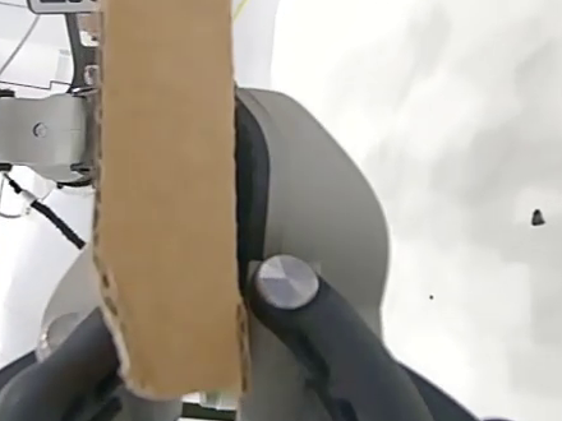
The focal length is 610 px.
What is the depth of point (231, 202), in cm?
8.6
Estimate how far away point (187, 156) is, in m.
0.08
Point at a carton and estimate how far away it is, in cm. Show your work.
Location: (166, 59)
Edges: (98, 79), (233, 75)
Size in the image = sqrt((233 - 98)**2 + (79 - 75)**2) = 135 px
Actual size ~ 1.9 cm
Depth = focal length * actual size / size in the image = 610 * 1.9 / 135 = 8.6 cm
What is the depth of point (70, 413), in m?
0.07
